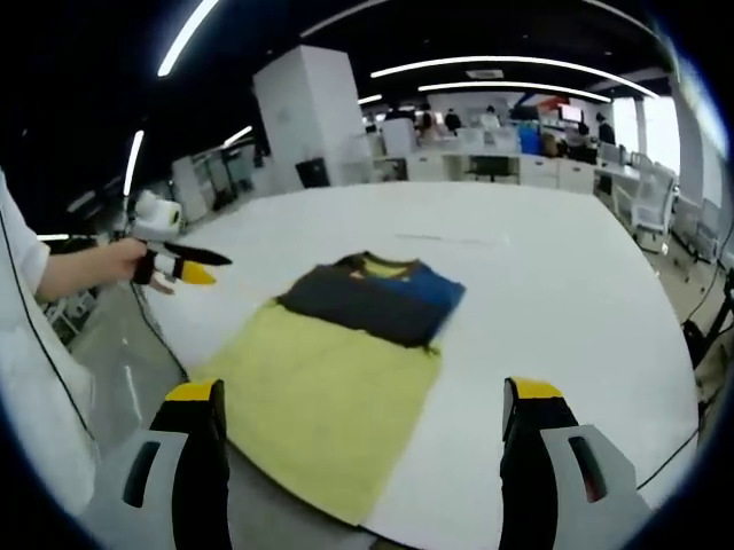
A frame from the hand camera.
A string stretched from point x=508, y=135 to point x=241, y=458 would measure 2704 mm.
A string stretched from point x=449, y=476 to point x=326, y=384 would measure 192 mm.
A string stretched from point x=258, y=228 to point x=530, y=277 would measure 1050 mm.
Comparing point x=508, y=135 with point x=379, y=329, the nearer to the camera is point x=379, y=329.
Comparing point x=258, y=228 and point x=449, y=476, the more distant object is point x=258, y=228.
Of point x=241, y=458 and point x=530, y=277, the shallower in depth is point x=241, y=458.
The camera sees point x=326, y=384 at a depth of 295 mm.
